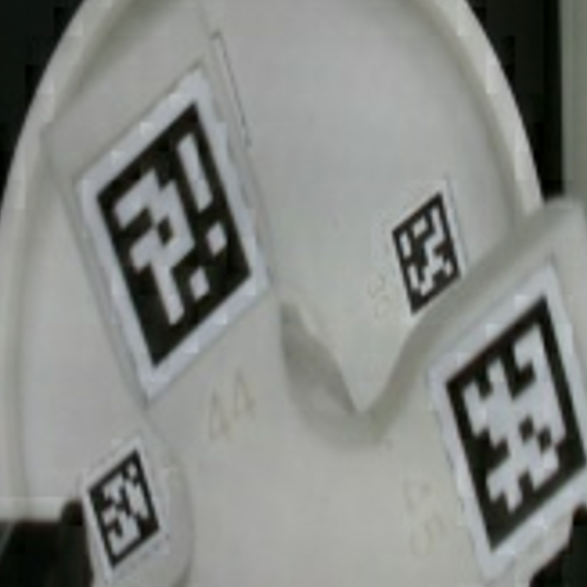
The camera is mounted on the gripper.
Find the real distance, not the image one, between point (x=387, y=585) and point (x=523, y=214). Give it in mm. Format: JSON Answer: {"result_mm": 132}
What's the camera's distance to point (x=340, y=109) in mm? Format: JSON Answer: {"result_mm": 209}
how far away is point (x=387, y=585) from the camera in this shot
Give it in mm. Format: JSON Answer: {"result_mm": 102}
